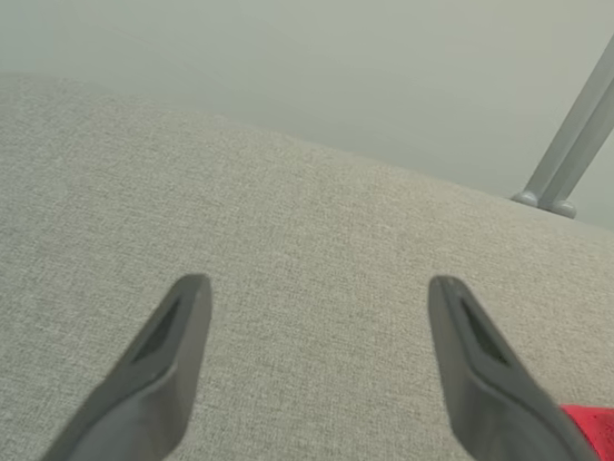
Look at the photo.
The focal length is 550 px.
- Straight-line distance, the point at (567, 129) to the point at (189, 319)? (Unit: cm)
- 73.2 cm
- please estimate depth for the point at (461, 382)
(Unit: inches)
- 3.4 in
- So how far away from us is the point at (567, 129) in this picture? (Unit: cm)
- 71.7 cm
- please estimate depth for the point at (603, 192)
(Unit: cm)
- 76.7 cm
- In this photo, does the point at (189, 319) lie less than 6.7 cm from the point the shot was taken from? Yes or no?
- no
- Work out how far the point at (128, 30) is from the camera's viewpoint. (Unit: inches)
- 26.8 in
